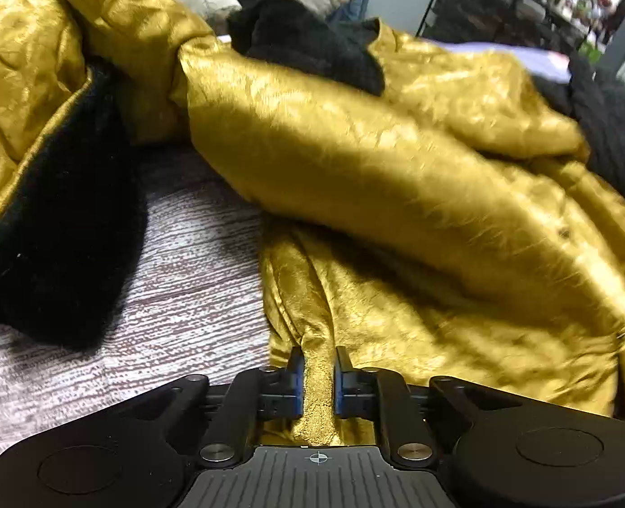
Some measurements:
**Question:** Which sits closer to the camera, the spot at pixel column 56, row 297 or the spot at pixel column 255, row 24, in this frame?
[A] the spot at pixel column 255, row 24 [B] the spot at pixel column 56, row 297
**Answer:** [B] the spot at pixel column 56, row 297

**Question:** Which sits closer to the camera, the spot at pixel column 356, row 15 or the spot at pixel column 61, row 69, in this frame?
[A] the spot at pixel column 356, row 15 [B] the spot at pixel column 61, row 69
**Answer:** [B] the spot at pixel column 61, row 69

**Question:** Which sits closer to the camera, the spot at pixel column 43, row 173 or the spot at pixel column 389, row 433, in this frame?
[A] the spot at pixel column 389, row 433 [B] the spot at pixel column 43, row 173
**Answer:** [A] the spot at pixel column 389, row 433

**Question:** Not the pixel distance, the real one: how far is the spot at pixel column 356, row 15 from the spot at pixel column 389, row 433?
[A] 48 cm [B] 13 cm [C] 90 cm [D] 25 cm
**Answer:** [C] 90 cm

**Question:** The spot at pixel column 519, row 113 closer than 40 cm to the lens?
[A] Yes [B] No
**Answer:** [A] Yes

